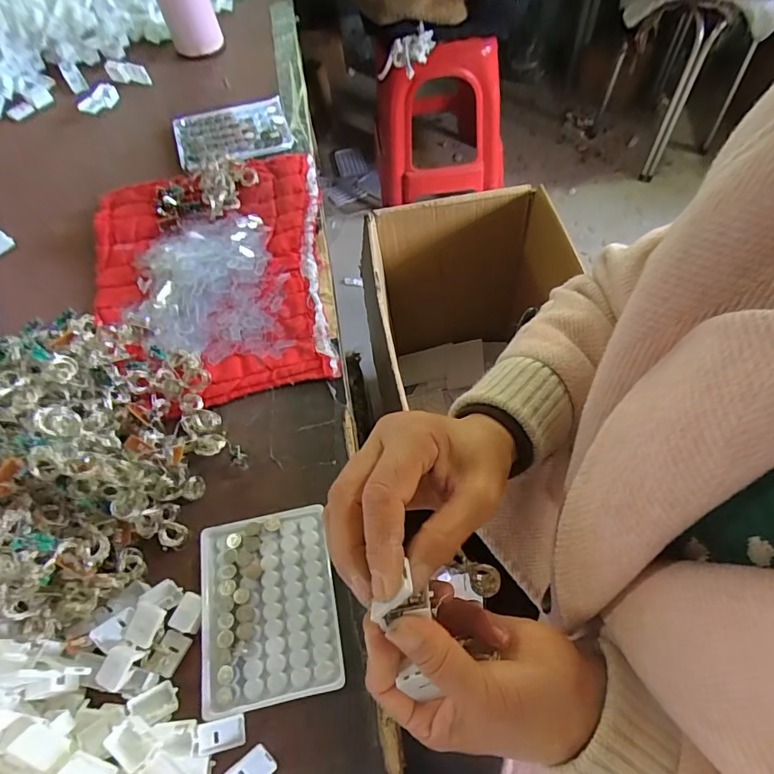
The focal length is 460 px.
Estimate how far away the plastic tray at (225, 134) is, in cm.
55.0
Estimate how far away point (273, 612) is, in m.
0.32
